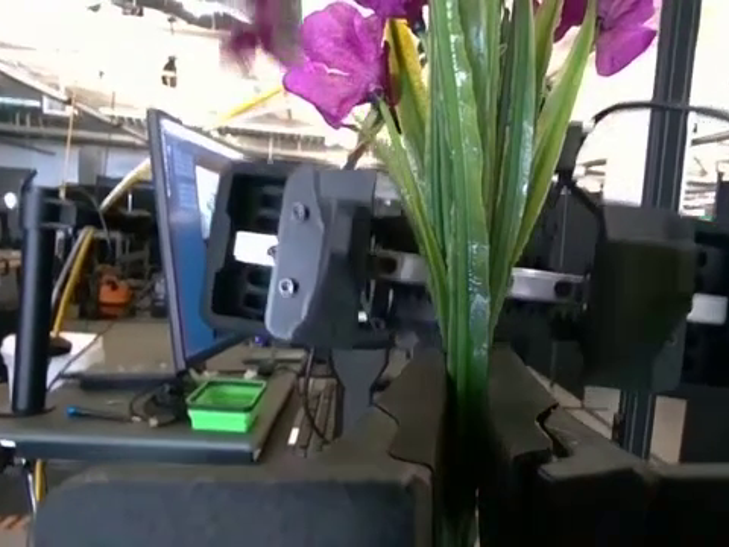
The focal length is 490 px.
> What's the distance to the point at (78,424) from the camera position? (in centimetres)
86.2 cm
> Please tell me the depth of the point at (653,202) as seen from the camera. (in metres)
0.571 m
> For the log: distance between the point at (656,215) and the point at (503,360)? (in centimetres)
9.6 cm
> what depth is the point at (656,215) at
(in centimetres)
14.9 cm
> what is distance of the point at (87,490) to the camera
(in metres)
0.036 m
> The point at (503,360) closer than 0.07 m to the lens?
no
